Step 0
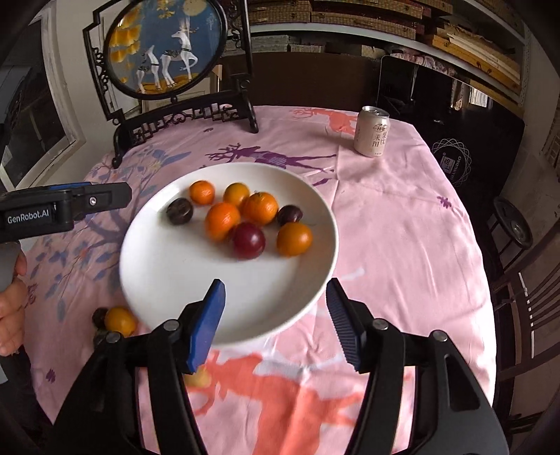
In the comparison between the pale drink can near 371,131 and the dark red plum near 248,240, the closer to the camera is the dark red plum.
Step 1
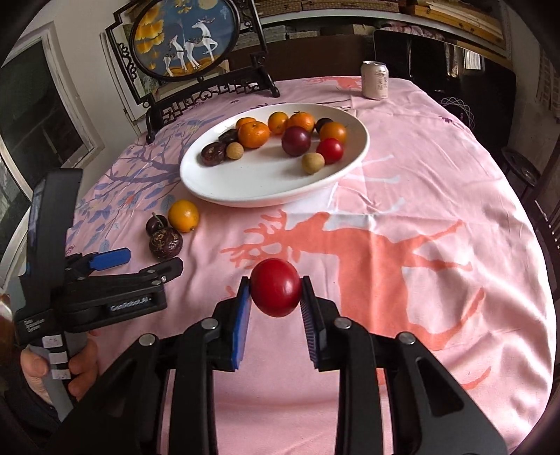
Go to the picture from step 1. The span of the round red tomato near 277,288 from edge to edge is 28 mm.
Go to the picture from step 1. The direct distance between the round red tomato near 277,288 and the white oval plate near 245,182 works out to 177 mm.
